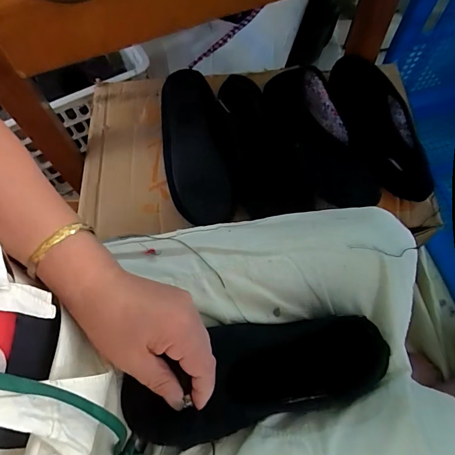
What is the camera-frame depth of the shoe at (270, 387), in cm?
34.1
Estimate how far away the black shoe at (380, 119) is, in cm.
59.3
